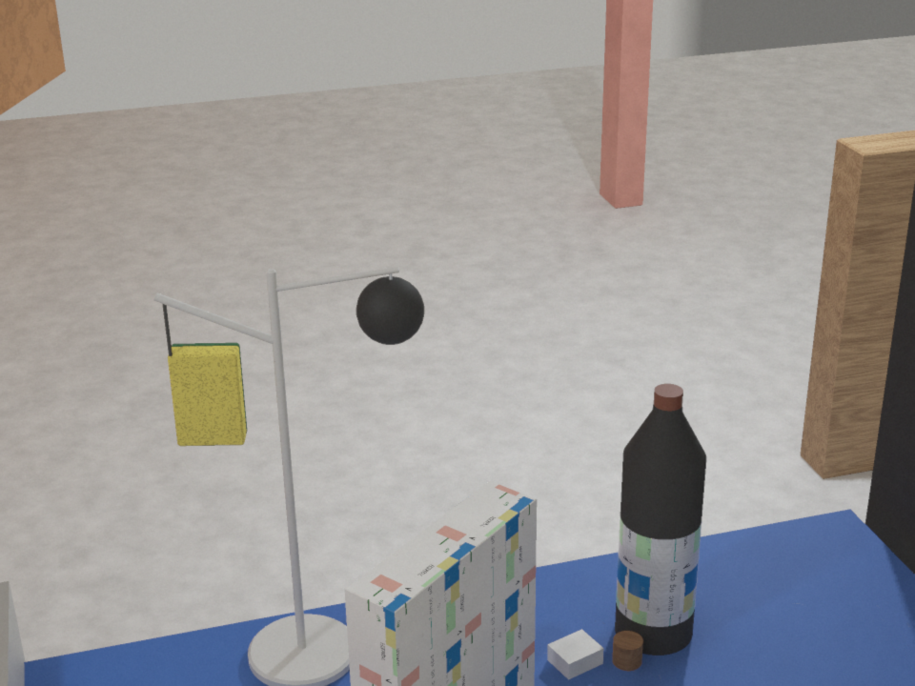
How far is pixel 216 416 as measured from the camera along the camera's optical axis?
4.512 ft

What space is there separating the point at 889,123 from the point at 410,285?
4.263 meters

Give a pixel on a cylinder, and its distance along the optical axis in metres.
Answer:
[627,651], 1.475 metres

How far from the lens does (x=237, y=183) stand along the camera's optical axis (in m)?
4.667

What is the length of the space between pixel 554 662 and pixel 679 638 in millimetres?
142

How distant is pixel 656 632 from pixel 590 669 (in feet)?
0.272

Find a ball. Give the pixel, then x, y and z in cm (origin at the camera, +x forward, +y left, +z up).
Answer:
[390, 311], at (129.2, 6.4, 3.0)

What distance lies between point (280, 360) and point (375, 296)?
0.405 feet

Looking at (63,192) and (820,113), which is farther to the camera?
(820,113)

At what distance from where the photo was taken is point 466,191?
456.1 centimetres

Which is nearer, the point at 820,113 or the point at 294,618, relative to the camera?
the point at 294,618

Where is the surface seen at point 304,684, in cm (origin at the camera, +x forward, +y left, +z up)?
(145.9, 16.4, -36.6)

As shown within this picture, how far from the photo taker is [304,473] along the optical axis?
3005 mm

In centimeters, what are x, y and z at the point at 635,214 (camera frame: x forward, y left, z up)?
(435.5, -56.8, 41.0)

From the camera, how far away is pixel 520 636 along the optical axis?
1335 mm

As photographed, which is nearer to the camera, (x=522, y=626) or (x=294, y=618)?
(x=522, y=626)

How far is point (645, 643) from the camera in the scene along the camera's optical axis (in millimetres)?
1505

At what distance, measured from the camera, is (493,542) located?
4.070ft

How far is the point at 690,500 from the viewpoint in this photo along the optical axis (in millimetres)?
1426
